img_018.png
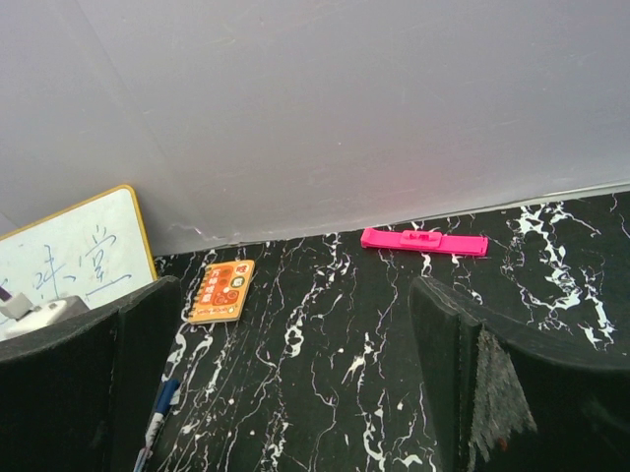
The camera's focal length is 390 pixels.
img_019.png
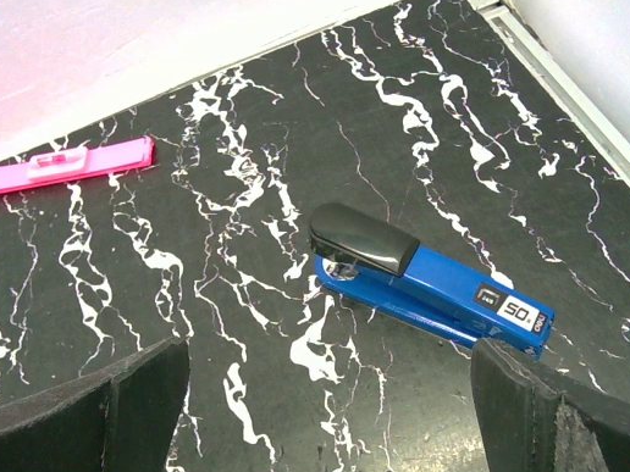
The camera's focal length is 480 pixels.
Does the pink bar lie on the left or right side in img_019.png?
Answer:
Left.
